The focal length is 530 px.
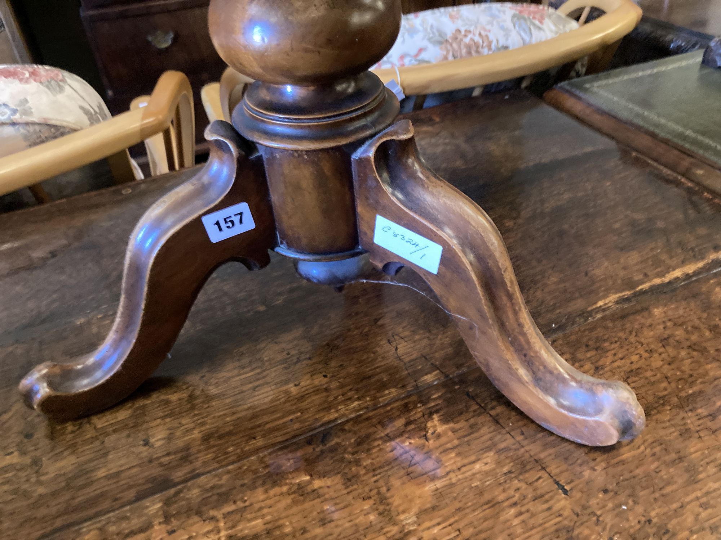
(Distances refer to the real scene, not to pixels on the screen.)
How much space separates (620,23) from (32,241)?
3.22 ft

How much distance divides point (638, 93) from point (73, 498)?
3.13 ft

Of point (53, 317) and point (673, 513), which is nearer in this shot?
point (673, 513)

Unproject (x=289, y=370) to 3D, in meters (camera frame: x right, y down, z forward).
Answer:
(-0.07, 0.09, 0.49)

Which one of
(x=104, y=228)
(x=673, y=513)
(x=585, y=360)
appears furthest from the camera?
(x=104, y=228)

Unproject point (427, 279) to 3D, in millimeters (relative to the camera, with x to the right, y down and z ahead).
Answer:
(57, 8, 448)

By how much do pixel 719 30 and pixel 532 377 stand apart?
45.2 inches

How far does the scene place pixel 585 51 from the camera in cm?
90

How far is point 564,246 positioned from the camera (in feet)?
2.01

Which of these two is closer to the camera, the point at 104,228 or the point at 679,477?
the point at 679,477

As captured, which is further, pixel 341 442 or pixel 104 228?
pixel 104 228

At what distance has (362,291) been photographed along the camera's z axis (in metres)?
0.58

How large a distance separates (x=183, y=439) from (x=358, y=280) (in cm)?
21

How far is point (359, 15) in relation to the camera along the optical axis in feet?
1.12

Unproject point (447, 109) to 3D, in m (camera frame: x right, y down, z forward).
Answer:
(0.15, -0.27, 0.88)

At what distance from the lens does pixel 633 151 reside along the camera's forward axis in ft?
2.48

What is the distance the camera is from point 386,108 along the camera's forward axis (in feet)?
1.35

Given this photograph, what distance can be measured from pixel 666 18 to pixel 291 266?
3.96ft

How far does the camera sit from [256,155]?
413mm

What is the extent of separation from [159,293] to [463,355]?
279 millimetres

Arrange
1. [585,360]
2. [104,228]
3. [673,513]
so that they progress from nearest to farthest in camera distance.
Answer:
[673,513] < [585,360] < [104,228]

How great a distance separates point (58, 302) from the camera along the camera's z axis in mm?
575

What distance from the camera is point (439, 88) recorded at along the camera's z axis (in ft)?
2.77
